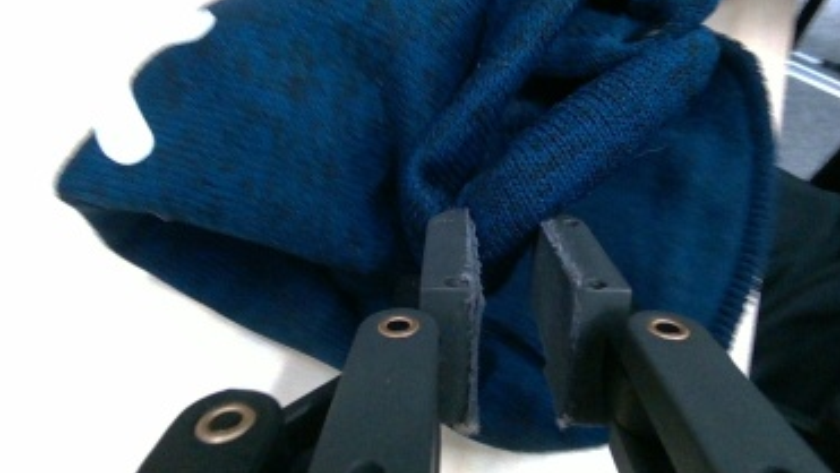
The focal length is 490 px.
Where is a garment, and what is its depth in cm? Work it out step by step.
Position in the image: (508, 82)
Edge pixels: (62, 199), (770, 199)
Size in pixels = 770 - 62 = 708 px
Actual size ≈ 18.4 cm
Distance = focal length × actual size / size in pixels = 490 × 18.4 / 708 = 12.7 cm
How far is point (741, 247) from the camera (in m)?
0.149
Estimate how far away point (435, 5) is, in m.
0.125
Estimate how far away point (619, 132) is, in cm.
11.5
